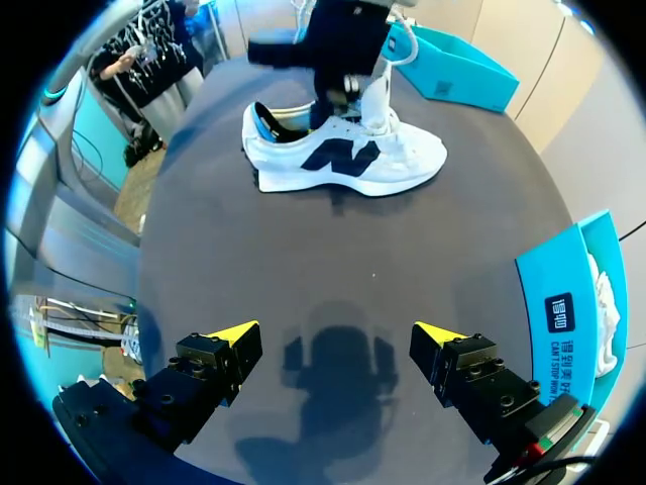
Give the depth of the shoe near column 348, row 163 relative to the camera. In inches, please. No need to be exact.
about 10 in
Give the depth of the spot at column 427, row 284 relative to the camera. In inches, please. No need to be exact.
about 10 in
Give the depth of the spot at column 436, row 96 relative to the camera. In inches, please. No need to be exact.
about 15 in
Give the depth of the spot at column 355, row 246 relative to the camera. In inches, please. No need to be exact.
about 11 in
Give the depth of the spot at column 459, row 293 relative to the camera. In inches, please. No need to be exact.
about 10 in
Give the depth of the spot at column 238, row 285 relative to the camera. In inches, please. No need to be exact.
about 10 in
